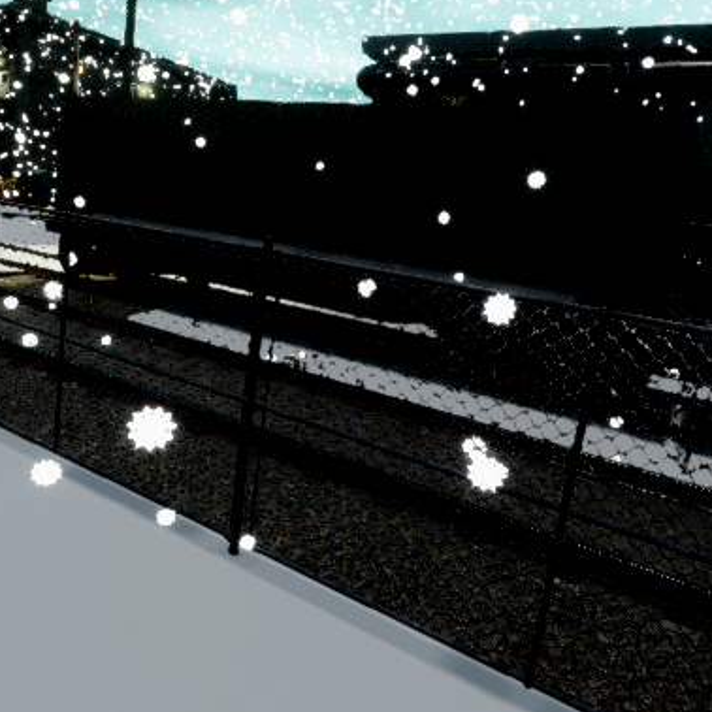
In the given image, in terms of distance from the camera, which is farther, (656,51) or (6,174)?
(6,174)

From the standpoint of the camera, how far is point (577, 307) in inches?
117

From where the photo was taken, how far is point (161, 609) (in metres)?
3.70

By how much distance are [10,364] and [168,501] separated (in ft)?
12.2

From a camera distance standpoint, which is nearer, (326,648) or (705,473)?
(326,648)

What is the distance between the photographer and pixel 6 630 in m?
3.34

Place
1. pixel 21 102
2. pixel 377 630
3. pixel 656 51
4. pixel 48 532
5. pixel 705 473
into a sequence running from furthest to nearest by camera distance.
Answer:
pixel 21 102 → pixel 656 51 → pixel 705 473 → pixel 48 532 → pixel 377 630

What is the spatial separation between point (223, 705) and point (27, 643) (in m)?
1.12

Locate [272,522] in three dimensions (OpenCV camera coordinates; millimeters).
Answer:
(-644, 1265, 4711)

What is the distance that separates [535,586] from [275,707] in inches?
77.8

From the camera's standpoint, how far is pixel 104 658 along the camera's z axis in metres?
3.25

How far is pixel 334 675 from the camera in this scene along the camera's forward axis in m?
3.36

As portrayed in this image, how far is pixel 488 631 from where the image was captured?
12.6 feet

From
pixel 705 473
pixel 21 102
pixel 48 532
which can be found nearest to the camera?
pixel 48 532

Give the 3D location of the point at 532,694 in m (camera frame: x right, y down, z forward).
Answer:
(0.97, 1.85, 3.46)

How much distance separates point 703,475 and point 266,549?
521cm

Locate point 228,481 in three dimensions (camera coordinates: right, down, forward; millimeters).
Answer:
(-1084, 1052, 5202)

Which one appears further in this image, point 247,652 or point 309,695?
point 247,652

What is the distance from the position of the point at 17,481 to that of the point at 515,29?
5.51 metres

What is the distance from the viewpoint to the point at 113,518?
15.0 feet

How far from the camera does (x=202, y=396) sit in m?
7.18

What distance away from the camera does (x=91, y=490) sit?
4.95 m

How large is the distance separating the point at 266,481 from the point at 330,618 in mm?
1628
